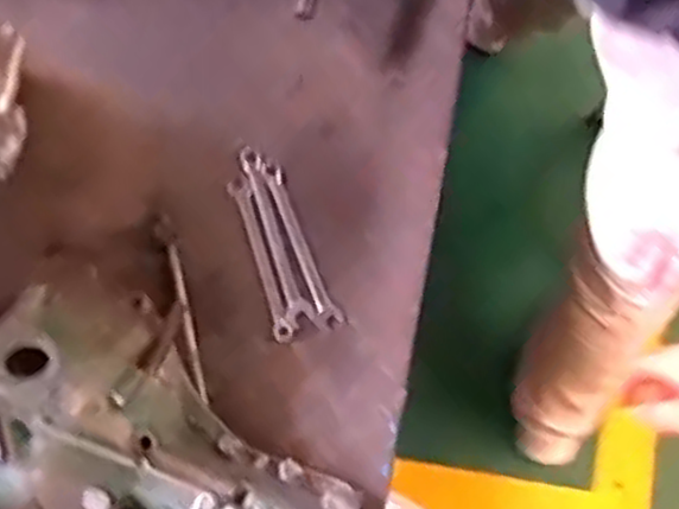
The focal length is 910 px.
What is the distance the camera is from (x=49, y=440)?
641 millimetres

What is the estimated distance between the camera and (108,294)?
29.53 inches

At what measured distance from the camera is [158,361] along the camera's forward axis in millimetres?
731

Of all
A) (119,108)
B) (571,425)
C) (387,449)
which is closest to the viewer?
(387,449)

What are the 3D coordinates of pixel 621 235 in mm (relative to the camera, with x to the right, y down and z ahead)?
(303, -20, 968)

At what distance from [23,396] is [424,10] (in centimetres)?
50.9

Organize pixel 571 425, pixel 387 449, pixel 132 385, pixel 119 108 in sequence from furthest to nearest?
pixel 571 425, pixel 119 108, pixel 387 449, pixel 132 385

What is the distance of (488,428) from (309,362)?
68.7cm

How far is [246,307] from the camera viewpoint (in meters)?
0.809

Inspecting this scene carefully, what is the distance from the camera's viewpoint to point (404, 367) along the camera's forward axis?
2.575 ft

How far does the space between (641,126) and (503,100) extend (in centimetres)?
72.8

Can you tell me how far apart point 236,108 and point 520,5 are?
2.488 feet

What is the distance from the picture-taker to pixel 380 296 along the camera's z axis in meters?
0.815

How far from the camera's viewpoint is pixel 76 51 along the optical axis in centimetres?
85.4

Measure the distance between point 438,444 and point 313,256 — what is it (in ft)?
2.245

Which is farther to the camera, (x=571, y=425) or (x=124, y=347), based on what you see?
(x=571, y=425)

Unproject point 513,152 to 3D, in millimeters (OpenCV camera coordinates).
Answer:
(306, -179, 1592)

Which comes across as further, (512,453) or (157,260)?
(512,453)

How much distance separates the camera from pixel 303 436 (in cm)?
77.9

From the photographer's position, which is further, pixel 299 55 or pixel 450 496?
pixel 450 496

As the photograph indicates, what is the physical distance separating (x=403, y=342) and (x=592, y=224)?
1.021 feet

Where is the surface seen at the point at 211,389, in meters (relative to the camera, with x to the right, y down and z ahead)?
(-0.110, 0.117, 0.785)

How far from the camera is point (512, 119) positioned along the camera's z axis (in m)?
1.583
